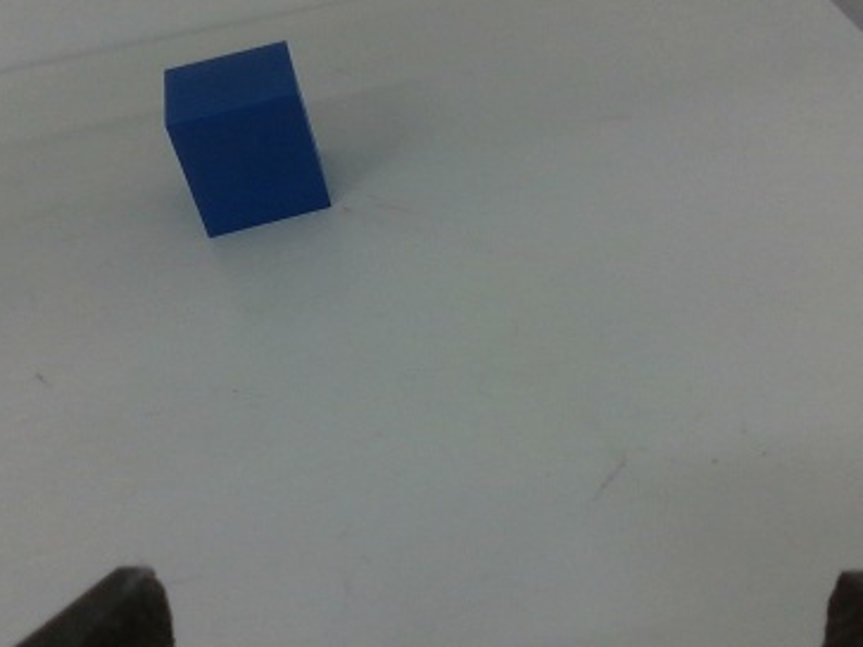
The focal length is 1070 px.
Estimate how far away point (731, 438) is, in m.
0.300
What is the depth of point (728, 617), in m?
0.256
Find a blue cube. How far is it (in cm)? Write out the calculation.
Position in the image: (246, 136)
Edge pixels: (219, 57), (265, 224)
Size in the image = sqrt((265 - 219)^2 + (224 - 57)^2) = 173 px
Physical size ≈ 7.1 cm
Distance = focal length * physical size / size in the image = 1070 * 7.1 / 173 = 43.9 cm
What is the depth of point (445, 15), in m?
0.571
